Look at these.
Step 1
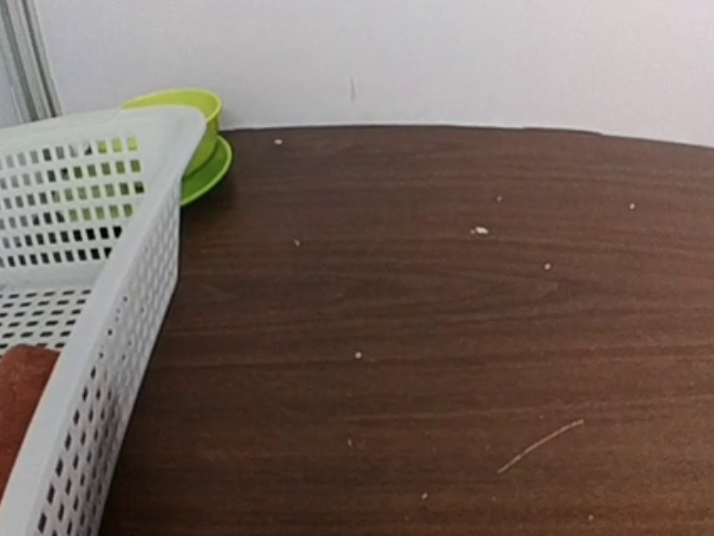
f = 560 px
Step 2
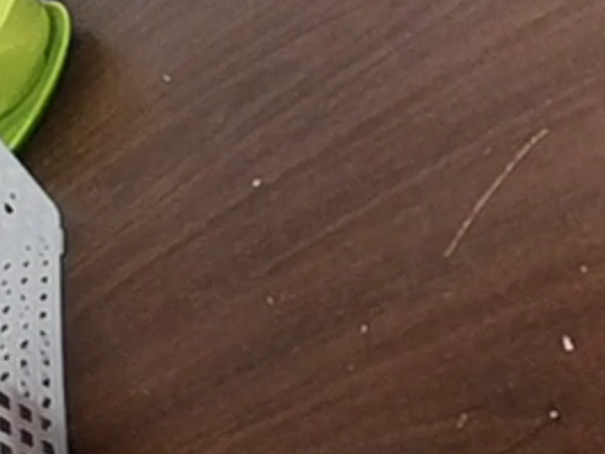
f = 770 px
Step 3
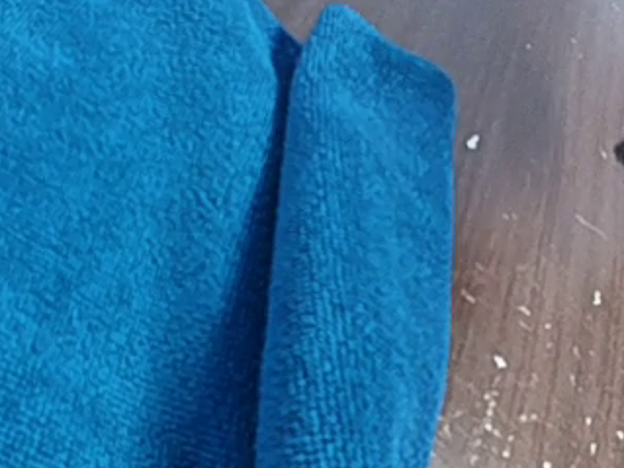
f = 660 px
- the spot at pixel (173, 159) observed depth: 0.121 metres.
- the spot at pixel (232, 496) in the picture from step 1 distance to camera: 0.236 metres.
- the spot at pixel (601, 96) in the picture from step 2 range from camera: 0.244 metres.
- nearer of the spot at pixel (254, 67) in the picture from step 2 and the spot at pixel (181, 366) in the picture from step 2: The spot at pixel (181, 366) in the picture from step 2.
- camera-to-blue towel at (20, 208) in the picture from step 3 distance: 0.099 metres.
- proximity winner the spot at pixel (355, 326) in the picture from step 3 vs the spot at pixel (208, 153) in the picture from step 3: The spot at pixel (355, 326) in the picture from step 3.
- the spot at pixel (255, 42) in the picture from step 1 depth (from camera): 0.483 metres.
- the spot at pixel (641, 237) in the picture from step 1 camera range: 0.384 metres.
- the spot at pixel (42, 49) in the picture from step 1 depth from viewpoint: 0.474 metres.
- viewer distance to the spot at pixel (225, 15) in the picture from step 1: 0.467 metres.
